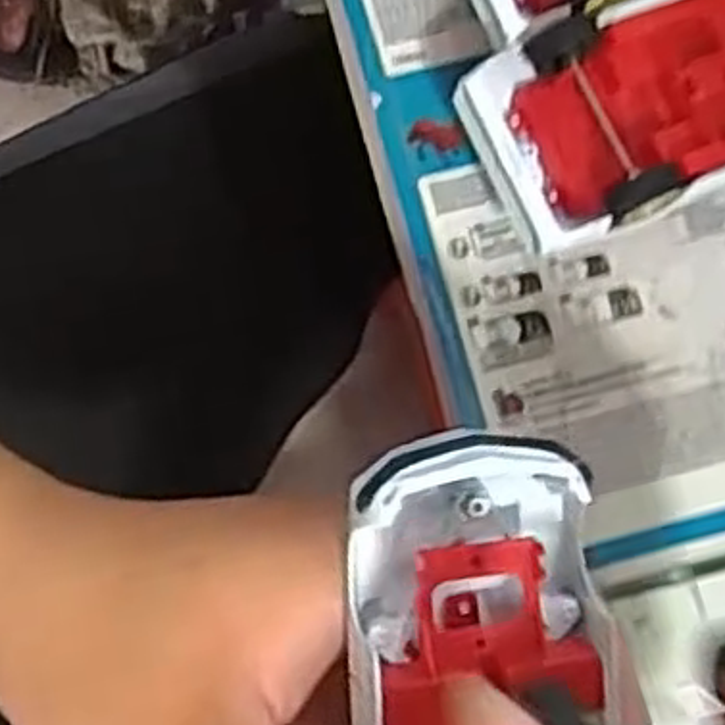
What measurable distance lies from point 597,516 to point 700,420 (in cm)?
3.9

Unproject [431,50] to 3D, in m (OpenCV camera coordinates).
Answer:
(0.020, -0.091, 0.343)

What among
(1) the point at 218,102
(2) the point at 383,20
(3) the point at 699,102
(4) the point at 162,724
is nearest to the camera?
(4) the point at 162,724

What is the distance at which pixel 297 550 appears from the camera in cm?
25.5

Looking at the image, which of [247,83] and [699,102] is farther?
[247,83]

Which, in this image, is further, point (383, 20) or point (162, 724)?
point (383, 20)

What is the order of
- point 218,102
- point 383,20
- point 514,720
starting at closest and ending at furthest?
point 514,720, point 383,20, point 218,102

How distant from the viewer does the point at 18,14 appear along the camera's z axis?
102.5cm

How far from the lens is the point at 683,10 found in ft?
1.051

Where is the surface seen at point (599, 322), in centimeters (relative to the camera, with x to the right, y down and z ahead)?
(6.6, -1.1, 33.4)

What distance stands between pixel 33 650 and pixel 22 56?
0.896m

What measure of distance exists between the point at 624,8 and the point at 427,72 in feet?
0.192

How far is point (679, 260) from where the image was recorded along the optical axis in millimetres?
338

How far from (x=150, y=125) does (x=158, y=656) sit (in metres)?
0.325

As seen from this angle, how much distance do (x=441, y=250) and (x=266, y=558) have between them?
0.382 ft

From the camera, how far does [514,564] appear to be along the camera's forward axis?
252 mm

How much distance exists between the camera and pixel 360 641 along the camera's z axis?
9.71 inches

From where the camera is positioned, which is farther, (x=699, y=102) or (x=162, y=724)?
(x=699, y=102)

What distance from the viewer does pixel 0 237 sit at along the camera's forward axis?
0.527 m

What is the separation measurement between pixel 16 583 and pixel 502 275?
15.5 cm

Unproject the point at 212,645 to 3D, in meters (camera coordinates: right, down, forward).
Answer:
(-0.030, 0.057, 0.245)

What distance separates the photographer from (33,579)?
0.253 metres

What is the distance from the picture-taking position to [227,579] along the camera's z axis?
25.2 centimetres
